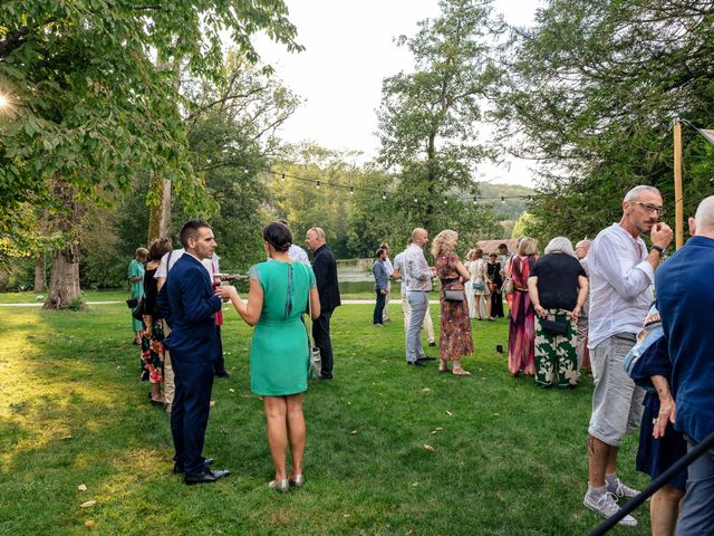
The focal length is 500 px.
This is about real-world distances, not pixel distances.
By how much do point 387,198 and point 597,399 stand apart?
2805cm

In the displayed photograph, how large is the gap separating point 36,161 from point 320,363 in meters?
4.34

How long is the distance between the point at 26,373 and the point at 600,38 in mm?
11974

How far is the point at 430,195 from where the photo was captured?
30.0 meters

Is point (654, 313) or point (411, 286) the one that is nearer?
point (654, 313)

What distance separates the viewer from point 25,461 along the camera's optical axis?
468cm

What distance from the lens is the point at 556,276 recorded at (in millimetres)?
6551

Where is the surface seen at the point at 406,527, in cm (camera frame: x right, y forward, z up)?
(34, 344, -178)

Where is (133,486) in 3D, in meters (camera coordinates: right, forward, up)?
(-1.84, 4.13, -1.79)

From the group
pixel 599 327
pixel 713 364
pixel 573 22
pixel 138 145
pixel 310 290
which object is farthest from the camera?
pixel 573 22

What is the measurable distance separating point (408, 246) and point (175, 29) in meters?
4.93

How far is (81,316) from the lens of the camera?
16.7 m

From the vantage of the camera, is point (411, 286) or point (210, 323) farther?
point (411, 286)

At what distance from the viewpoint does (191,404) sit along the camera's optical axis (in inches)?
163

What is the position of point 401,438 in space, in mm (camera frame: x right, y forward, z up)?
(450, 5133, -1738)

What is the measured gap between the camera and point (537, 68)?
1087 cm

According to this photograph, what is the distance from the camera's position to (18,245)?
1108 cm

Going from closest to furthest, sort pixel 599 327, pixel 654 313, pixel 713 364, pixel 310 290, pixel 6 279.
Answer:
1. pixel 713 364
2. pixel 654 313
3. pixel 599 327
4. pixel 310 290
5. pixel 6 279

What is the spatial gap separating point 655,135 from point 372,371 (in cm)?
652

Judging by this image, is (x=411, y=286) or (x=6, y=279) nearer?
(x=411, y=286)

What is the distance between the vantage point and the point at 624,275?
3439mm

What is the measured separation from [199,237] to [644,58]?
9894 mm

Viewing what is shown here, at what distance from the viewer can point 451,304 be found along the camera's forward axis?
7.57 metres
